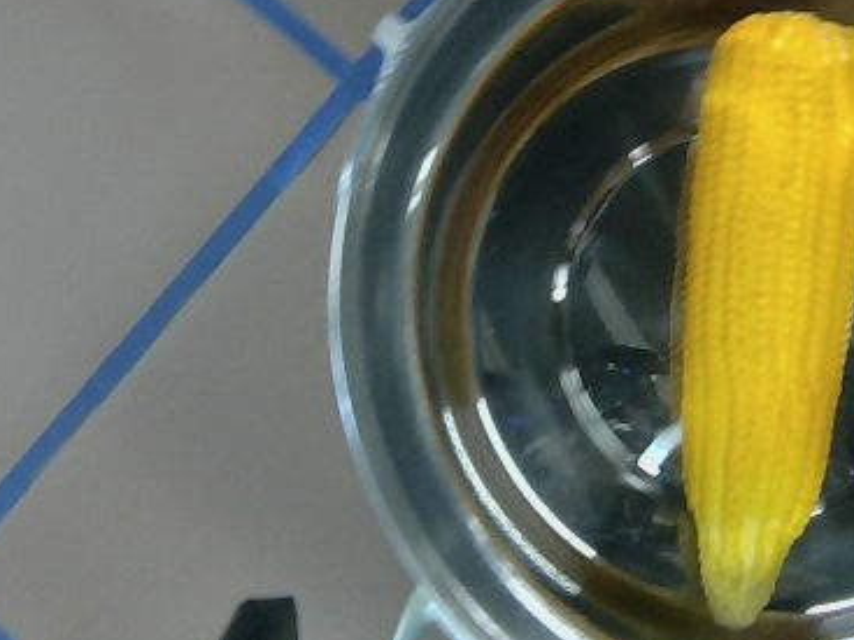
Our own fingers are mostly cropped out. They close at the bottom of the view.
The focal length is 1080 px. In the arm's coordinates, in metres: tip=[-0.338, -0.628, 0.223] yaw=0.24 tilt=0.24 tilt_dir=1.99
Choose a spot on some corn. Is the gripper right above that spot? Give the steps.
Corn: pixel (778, 175)
Where the gripper would land: (601, 490)
Error right in the image ≈ 0.050 m
Error up in the image ≈ 0.089 m
Image right, in the arm's axes = (cos(yaw), sin(yaw)) = (cos(0.24), sin(0.24)) = (0.971, 0.238)
Image up, in the arm's axes = (-sin(yaw), cos(yaw)) = (-0.238, 0.971)
Move = error right × image right + error up × image up = 0.050 × (0.971, 0.238) + 0.089 × (-0.238, 0.971) = (0.027, 0.098) m
Target = tip + move = (-0.338, -0.628) + (0.027, 0.098) = (-0.311, -0.530) m
Length of the move = √(0.027² + 0.098²) = 0.102 m
Lined up (within 0.02 m)? 0.102 ≥ 0.02, so no
